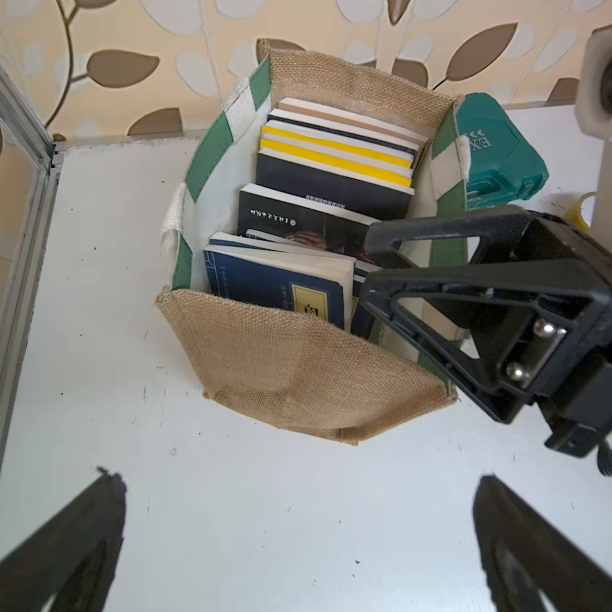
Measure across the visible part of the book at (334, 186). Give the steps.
Real size ≈ 14.5 cm
Edges: (256, 165), (408, 207)
Apparent size = √((408 − 256)² + (207 − 165)²) = 158 px
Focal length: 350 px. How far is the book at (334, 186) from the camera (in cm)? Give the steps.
Distance from the camera = focal length × real size / apparent size = 350 × 14.5 / 158 = 32.1 cm
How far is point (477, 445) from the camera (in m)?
0.401
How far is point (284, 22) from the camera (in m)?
0.520
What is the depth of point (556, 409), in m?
0.150
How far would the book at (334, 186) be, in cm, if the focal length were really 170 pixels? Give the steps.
Distance from the camera = focal length × real size / apparent size = 170 × 14.5 / 158 = 15.6 cm
